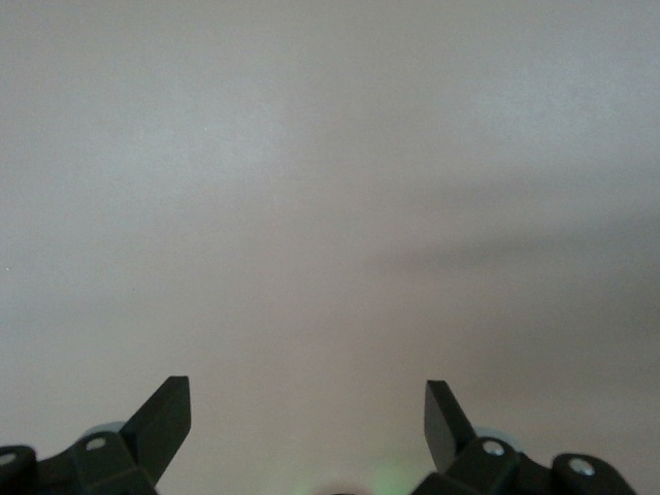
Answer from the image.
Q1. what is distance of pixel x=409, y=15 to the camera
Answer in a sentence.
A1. Pixel x=409, y=15 sits 53.5 centimeters from the camera.

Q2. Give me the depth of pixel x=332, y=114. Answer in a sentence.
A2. The estimated depth of pixel x=332, y=114 from the camera is 56.2 centimeters.

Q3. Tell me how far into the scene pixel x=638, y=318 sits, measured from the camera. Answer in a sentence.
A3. Pixel x=638, y=318 has a depth from the camera of 60.9 centimeters.

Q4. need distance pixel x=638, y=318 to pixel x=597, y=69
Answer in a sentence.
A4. Between pixel x=638, y=318 and pixel x=597, y=69, the distance is 37.4 centimeters.

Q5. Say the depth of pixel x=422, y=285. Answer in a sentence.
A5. The depth of pixel x=422, y=285 is 60.8 centimeters.

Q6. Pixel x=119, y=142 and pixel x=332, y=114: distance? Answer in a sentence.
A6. A straight line from pixel x=119, y=142 to pixel x=332, y=114 would be 31.2 centimeters long.

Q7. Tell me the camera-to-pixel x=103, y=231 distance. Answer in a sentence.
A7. Pixel x=103, y=231 lies at roughly 60.2 centimeters from the camera.

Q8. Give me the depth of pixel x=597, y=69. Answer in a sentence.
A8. In this image, the depth of pixel x=597, y=69 is roughly 54.2 centimeters.

